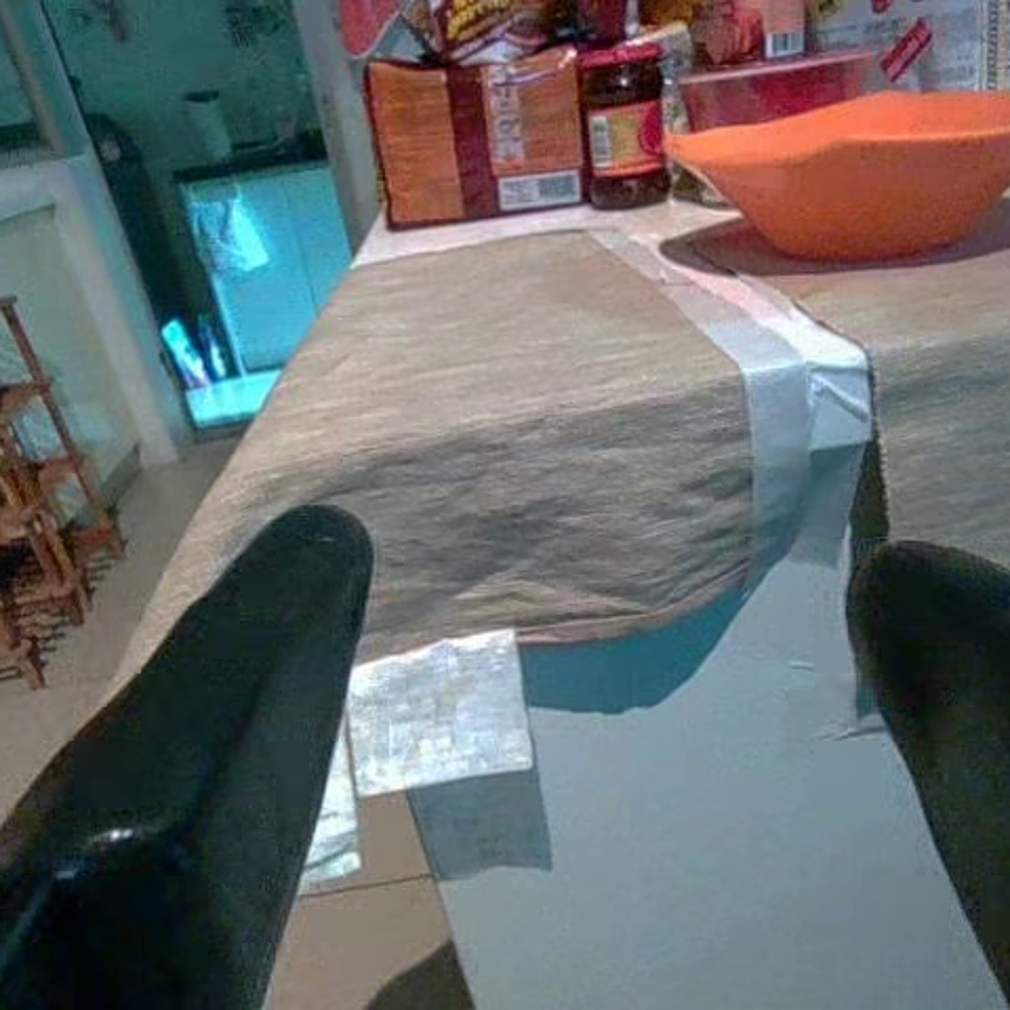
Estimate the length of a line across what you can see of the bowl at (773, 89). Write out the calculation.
Real span ~ 11.2 cm
Edge pixels: (683, 104), (866, 75)
Span in pixels = sqrt((866 - 683)**2 + (104 - 75)**2) = 185 px
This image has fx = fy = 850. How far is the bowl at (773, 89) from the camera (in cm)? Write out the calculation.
Distance = focal length * real span / span in pixels = 850 * 11.2 / 185 = 51.5 cm
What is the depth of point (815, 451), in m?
0.31
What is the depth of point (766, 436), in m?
0.30
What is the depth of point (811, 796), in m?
0.42
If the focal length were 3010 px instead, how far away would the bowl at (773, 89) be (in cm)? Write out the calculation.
Distance = focal length * real span / span in pixels = 3010 * 11.2 / 185 = 182.2 cm
